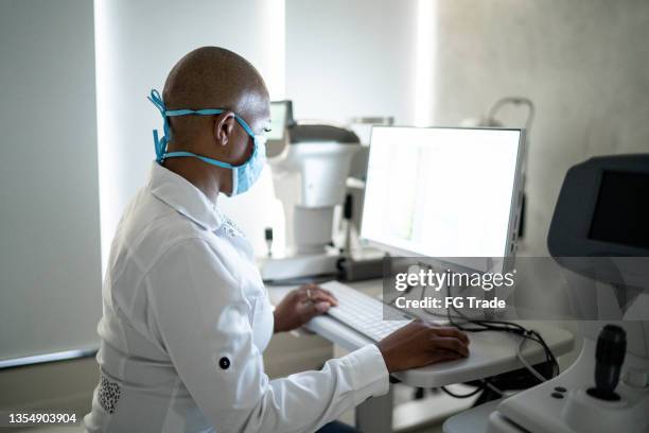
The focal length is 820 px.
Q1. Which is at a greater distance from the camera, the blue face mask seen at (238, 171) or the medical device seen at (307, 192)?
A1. The medical device

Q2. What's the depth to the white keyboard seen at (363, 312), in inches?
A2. 82.5 inches

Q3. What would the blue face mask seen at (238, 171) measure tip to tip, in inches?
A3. 11.8 inches

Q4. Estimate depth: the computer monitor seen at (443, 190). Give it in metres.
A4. 2.050 metres

